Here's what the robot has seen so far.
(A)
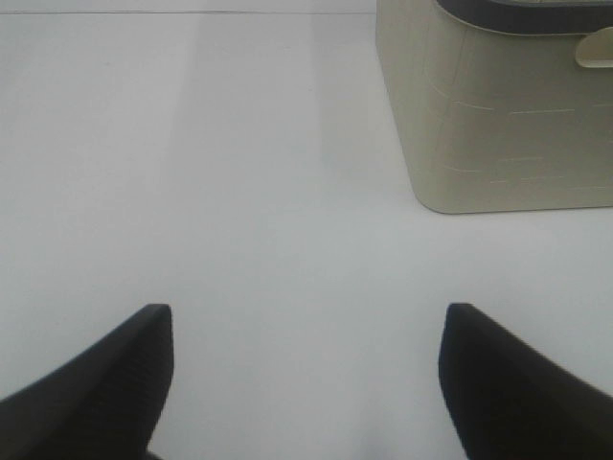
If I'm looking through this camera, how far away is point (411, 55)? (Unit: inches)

16.4 inches

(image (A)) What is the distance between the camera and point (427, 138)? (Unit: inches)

15.7 inches

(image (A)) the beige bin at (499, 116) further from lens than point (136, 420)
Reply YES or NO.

YES

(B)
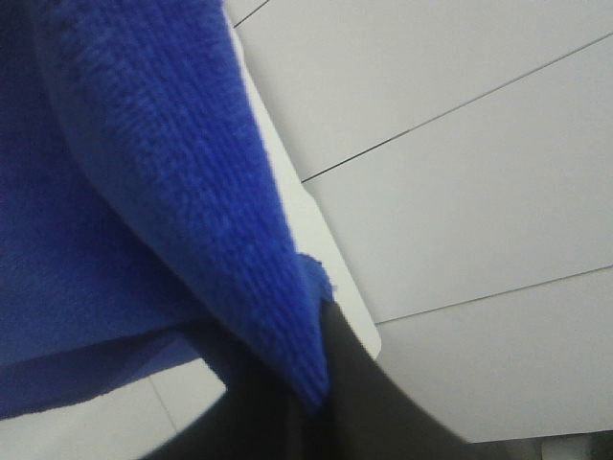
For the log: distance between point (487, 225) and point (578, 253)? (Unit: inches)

6.7 inches

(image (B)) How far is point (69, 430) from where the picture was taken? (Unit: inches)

22.0 inches

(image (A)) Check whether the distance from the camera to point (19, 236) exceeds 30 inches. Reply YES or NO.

NO

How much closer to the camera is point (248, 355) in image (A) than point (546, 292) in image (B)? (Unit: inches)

24.6 inches

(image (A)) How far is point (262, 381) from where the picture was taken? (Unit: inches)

13.6 inches

